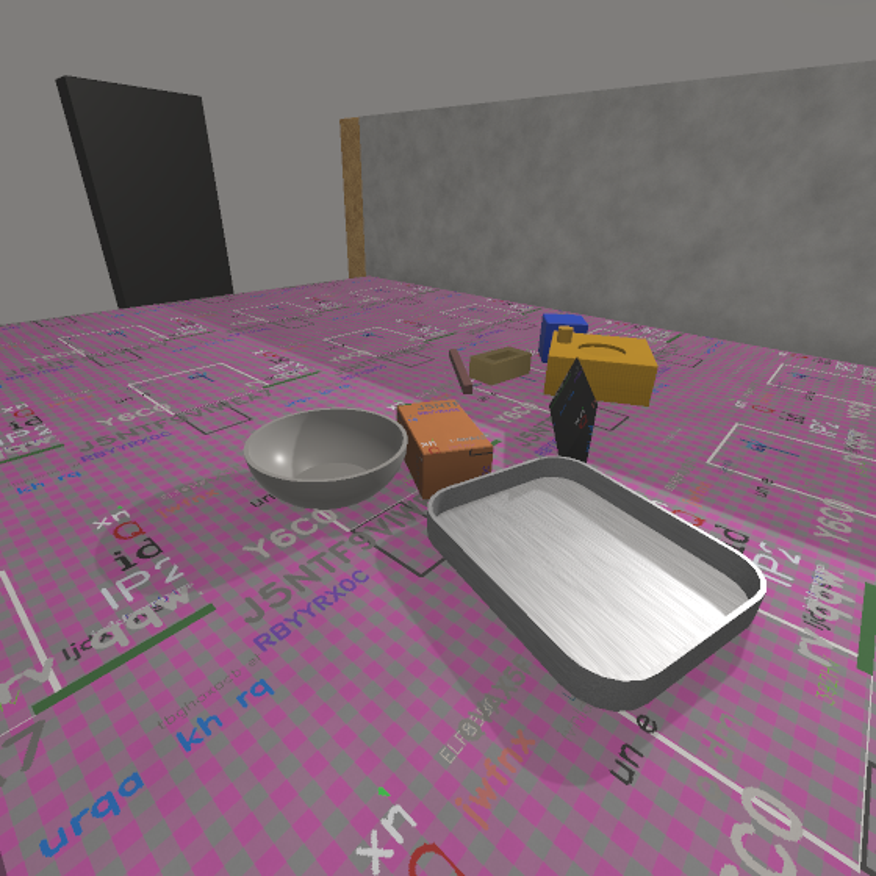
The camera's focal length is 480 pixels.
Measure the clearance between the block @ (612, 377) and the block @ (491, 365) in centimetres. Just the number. 2
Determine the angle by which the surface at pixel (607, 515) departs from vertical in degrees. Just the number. 90
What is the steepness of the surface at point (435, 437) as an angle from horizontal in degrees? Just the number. 0
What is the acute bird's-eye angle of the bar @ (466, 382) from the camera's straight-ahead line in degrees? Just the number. 6
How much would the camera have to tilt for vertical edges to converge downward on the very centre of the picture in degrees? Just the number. 63
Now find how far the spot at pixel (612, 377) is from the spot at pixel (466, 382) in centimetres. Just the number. 15
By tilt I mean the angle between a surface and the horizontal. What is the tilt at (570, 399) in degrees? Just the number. 69
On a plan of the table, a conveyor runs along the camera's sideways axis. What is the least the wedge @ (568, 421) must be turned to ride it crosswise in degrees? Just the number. 7
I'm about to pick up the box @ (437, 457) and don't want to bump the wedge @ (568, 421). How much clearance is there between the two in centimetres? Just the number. 7
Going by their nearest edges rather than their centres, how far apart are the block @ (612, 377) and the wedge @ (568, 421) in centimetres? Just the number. 3
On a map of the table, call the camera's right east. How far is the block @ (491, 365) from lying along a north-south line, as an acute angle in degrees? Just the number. 48
